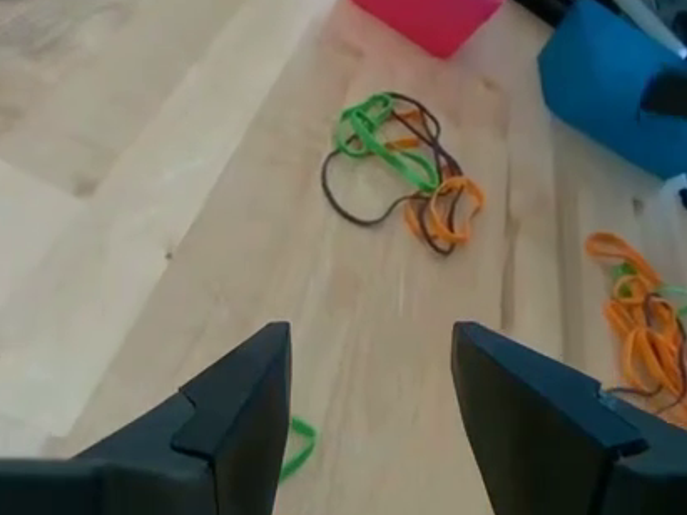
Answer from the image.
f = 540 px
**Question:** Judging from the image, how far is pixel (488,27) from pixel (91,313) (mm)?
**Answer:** 508 millimeters

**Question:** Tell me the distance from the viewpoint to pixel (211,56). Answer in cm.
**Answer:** 34.2 centimeters

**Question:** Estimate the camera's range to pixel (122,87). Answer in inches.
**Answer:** 11.5 inches

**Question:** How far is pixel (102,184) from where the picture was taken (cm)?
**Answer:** 25.5 centimeters

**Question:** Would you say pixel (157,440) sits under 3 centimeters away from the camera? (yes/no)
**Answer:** No

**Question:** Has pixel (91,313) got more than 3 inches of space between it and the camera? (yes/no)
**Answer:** Yes

